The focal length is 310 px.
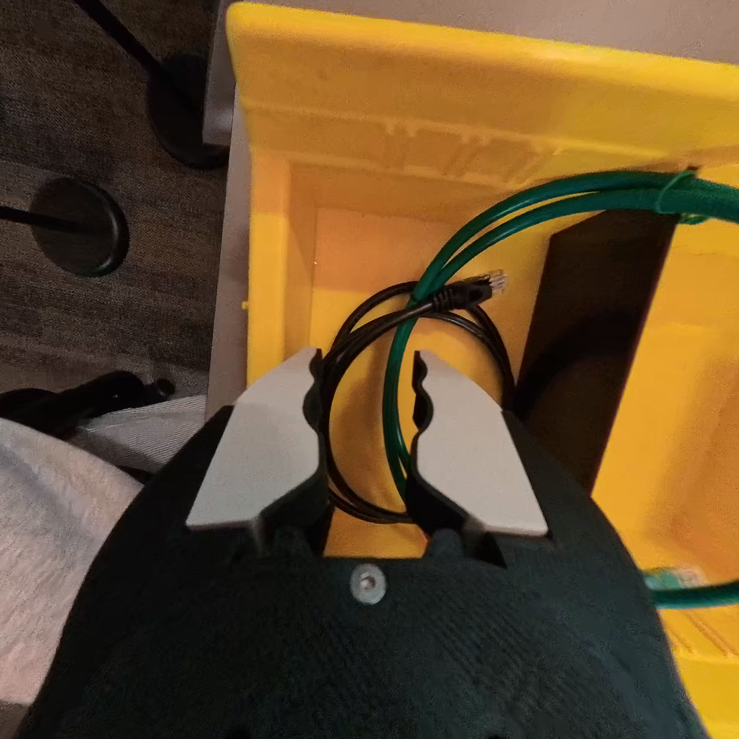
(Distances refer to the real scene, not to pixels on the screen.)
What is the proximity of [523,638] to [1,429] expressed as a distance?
0.283 metres

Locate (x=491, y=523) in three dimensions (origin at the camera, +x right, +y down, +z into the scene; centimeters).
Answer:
(2.5, 3.2, 6.4)

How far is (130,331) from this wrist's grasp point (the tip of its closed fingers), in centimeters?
104.0

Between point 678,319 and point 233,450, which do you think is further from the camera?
point 678,319

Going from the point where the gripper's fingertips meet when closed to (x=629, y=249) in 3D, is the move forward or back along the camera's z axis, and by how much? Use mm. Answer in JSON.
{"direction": "back", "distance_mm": 29}

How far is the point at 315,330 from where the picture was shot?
7.15 inches

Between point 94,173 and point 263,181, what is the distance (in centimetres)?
106.4

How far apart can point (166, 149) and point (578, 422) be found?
1034mm

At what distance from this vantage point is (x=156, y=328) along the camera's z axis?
90.6 centimetres

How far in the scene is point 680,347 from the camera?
185 mm

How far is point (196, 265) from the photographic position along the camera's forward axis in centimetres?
86.5

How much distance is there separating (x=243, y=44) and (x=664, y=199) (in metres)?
0.124

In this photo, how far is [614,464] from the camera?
7.91 inches

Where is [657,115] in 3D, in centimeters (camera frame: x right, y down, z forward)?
(7.4, -6.5, 8.0)

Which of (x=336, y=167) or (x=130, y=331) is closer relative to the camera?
(x=336, y=167)

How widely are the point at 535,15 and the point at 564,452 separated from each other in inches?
8.20

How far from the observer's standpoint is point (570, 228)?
0.502ft

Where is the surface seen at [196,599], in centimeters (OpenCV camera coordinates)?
(-2.7, 3.6, 4.8)

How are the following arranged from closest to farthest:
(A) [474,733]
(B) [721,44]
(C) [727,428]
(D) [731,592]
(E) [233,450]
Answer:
1. (A) [474,733]
2. (E) [233,450]
3. (D) [731,592]
4. (B) [721,44]
5. (C) [727,428]

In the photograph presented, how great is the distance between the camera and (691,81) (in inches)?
2.77

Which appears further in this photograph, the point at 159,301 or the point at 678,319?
the point at 159,301

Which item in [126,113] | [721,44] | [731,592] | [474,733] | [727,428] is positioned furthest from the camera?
[126,113]

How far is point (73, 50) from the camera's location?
0.748 metres

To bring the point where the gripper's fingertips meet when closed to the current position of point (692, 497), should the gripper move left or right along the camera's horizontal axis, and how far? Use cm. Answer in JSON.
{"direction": "right", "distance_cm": 21.4}

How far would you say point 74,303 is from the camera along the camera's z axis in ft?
2.919

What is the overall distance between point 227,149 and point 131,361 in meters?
0.654

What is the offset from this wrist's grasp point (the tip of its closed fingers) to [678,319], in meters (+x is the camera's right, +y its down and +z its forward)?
(0.181, -0.022, 0.035)
